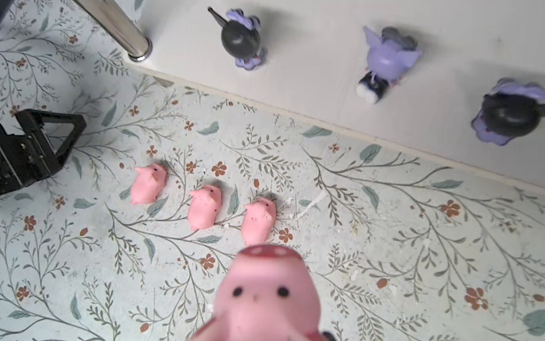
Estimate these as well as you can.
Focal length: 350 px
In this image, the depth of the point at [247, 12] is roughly 0.374 m.
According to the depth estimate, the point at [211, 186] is 0.386 m from the camera.
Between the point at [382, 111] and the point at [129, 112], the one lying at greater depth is the point at [129, 112].
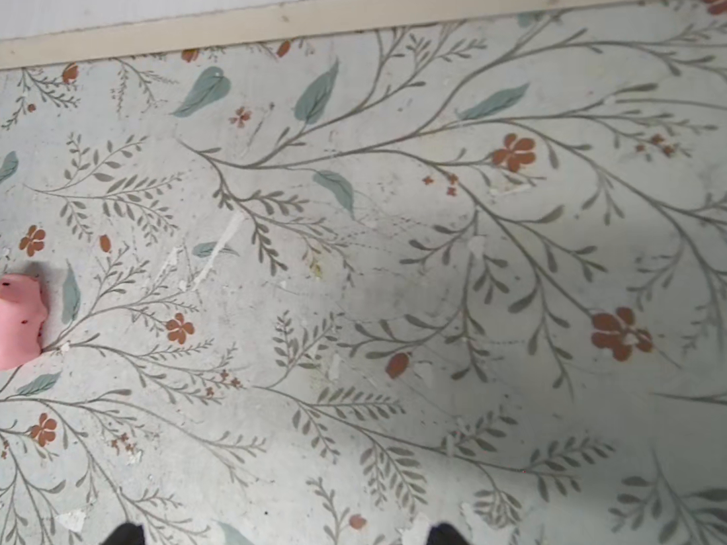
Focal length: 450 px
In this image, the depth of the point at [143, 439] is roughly 0.191 m.
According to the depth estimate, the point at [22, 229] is 0.221 m from the camera.
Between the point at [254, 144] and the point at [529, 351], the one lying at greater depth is the point at [254, 144].
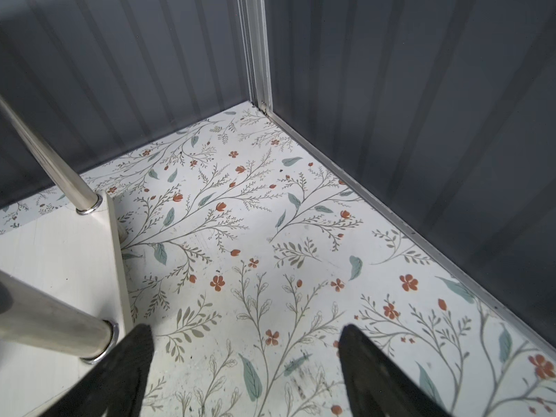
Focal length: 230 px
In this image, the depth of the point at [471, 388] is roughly 0.206 m.
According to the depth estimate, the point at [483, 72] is 0.203 m from the camera.
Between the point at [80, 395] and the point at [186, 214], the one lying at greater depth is the point at [186, 214].
